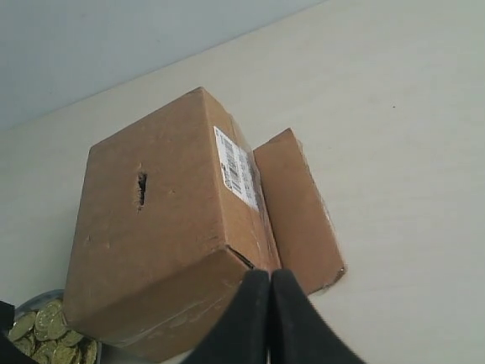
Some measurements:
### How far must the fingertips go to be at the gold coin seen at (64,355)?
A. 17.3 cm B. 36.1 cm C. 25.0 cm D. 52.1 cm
B

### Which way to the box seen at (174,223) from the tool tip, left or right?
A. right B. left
B

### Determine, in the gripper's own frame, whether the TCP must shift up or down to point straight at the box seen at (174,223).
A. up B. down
B

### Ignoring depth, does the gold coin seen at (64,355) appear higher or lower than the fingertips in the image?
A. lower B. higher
A

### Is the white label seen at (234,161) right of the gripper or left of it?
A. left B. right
A

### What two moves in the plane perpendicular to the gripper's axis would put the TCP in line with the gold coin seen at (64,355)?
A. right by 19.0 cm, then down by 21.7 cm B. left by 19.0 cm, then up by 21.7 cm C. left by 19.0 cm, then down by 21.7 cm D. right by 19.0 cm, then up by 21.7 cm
C

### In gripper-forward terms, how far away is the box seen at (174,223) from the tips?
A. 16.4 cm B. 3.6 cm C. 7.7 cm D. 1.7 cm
A

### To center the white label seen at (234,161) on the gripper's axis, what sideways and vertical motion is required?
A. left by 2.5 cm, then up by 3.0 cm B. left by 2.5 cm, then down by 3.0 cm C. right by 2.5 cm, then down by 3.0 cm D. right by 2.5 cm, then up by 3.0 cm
B

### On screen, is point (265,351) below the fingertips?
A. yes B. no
A

